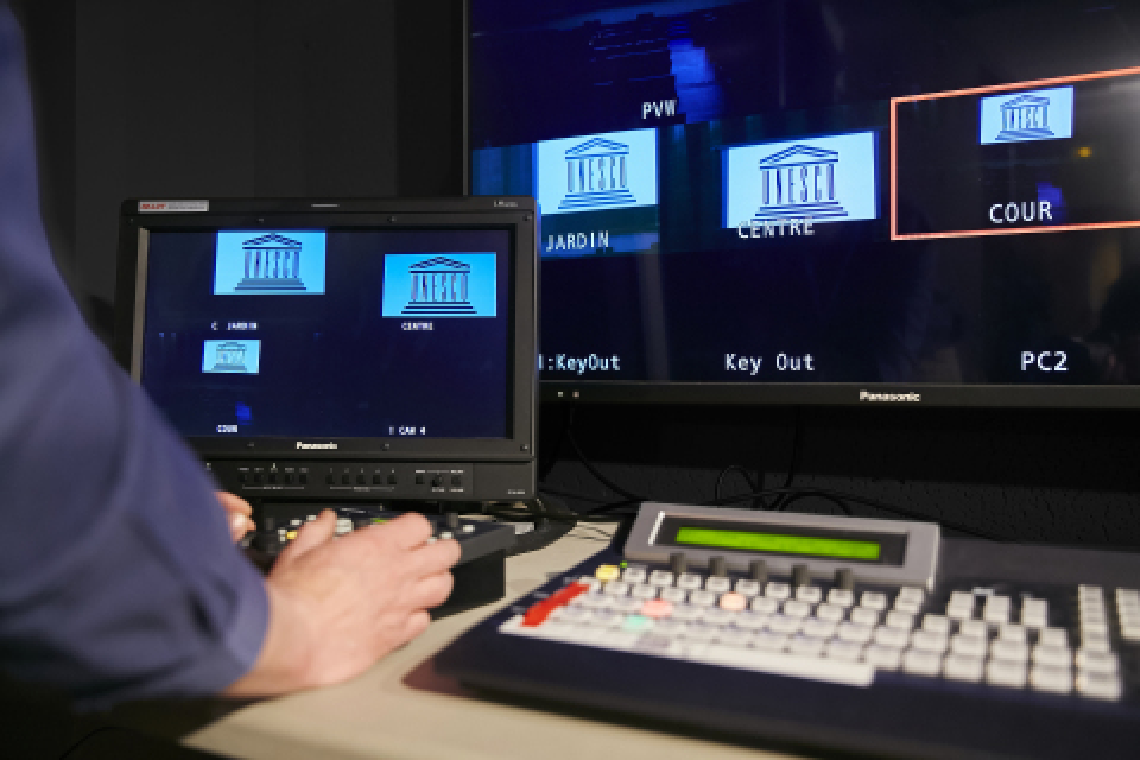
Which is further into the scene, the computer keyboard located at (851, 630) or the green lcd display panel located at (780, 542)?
The green lcd display panel sits farther back.

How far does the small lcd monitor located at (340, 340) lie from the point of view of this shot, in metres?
Around 0.990 m.

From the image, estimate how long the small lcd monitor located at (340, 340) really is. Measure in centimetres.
Estimated 40.1 cm.

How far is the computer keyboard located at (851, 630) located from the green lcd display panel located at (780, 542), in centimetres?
Approximately 14.6 cm.

